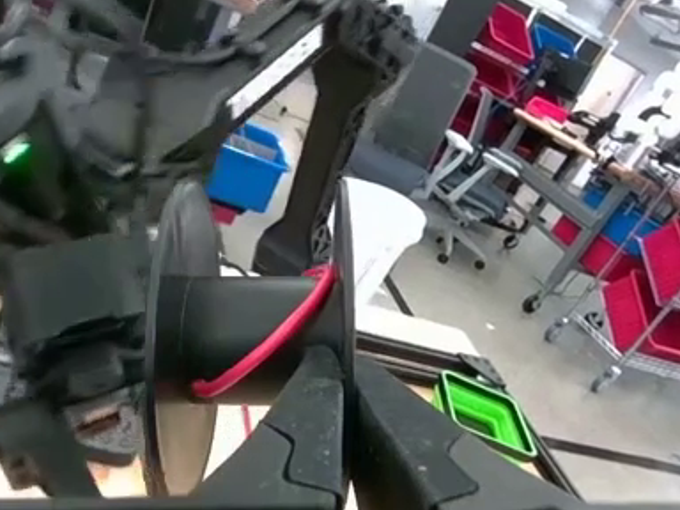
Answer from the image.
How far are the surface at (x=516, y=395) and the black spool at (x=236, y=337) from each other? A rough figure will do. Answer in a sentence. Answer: The actual distance between the surface at (x=516, y=395) and the black spool at (x=236, y=337) is close to 2.7 metres.
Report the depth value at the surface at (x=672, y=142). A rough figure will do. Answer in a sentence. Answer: The surface at (x=672, y=142) appears at a camera distance of 3.4 metres.
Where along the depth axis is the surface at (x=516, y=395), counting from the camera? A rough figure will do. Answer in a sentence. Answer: The photo places the surface at (x=516, y=395) at a depth of 2.6 metres.
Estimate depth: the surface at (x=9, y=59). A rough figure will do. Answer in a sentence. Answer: The range from the camera to the surface at (x=9, y=59) is 0.2 metres.
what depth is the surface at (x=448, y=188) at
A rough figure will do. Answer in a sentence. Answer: The range from the camera to the surface at (x=448, y=188) is 3.7 metres.
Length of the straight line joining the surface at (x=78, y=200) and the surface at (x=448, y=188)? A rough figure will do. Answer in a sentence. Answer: The direct distance between the surface at (x=78, y=200) and the surface at (x=448, y=188) works out to 3.5 metres.
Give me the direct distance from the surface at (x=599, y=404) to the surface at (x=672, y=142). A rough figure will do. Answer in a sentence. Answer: The surface at (x=599, y=404) and the surface at (x=672, y=142) are 1.5 metres apart.
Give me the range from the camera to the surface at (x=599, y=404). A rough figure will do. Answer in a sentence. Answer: The z-distance from the camera to the surface at (x=599, y=404) is 2.9 metres.
